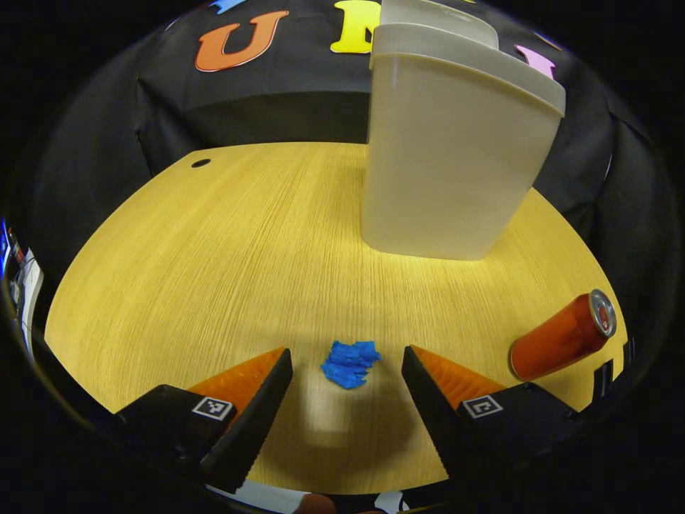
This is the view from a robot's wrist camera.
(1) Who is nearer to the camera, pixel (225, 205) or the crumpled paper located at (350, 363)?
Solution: the crumpled paper located at (350, 363)
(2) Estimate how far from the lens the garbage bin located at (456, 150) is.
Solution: 136 millimetres
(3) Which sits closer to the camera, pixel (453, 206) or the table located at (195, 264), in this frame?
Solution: pixel (453, 206)
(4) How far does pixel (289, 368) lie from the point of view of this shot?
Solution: 133 millimetres
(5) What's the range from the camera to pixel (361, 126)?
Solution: 457 millimetres
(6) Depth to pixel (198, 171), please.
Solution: 372 millimetres
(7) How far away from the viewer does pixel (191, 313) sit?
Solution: 170 millimetres
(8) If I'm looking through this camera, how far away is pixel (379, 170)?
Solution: 168 millimetres
